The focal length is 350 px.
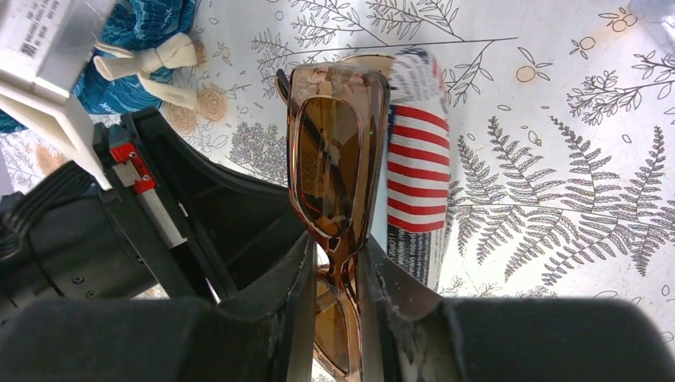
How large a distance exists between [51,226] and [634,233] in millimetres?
273

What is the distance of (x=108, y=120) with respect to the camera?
34.9cm

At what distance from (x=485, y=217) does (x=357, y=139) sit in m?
0.125

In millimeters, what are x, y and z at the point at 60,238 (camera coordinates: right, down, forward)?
(-113, 18, 138)

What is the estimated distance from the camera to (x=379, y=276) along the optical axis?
92mm

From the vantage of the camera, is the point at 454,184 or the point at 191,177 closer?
the point at 191,177

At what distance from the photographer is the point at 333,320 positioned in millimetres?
146

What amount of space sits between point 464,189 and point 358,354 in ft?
0.380

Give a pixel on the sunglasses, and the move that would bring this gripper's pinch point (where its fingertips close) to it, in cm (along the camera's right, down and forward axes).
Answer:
(334, 151), offset (-0.1, -3.4, -2.6)

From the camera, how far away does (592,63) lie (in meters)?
0.162

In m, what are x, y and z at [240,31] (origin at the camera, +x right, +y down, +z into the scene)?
(-0.071, -0.117, 0.244)

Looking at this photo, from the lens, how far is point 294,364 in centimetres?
6.6

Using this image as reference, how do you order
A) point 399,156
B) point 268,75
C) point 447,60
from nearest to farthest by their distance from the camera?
1. point 399,156
2. point 447,60
3. point 268,75

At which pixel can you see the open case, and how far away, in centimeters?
(418, 159), 16.6 centimeters

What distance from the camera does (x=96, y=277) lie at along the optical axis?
0.468 feet

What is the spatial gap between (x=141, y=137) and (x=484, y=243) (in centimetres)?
19.3

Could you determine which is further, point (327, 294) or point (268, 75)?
point (268, 75)

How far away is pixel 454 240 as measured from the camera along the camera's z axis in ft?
0.729

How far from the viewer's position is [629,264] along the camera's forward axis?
0.597 ft
